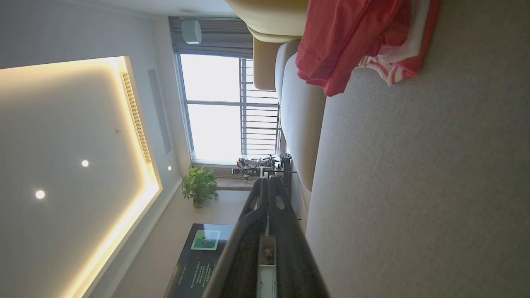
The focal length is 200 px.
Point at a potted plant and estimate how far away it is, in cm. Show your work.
Position in the image: (199, 184)
Edge pixels: (199, 169), (201, 208)
Span in the image = sqrt((201 - 199)^2 + (208 - 169)^2) = 39 px
True span: about 67.6 cm
Depth = focal length * true span / span in the image = 200 * 67.6 / 39 = 346.7 cm
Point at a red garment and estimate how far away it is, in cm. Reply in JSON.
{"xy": [350, 26], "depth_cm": 16.7}
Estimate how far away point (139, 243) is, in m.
2.697
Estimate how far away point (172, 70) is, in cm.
322.5
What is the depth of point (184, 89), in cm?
356.0
